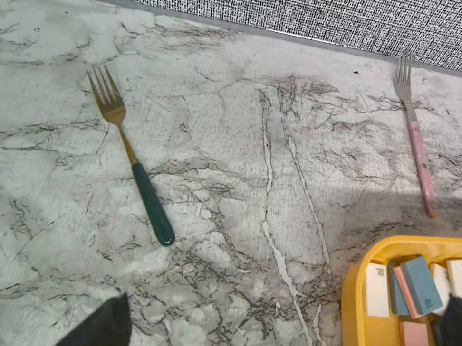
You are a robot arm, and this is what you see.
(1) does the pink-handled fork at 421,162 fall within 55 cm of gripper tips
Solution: Yes
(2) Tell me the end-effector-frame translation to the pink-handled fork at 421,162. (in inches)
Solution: 6.8 in to the right, 4.6 in down and 10.4 in forward.
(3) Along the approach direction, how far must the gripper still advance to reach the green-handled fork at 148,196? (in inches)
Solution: Roughly 7.1 in.
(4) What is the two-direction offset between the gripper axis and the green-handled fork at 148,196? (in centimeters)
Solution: 12.4 cm to the left and 10.1 cm down.
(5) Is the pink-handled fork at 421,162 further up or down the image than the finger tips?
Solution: Up.
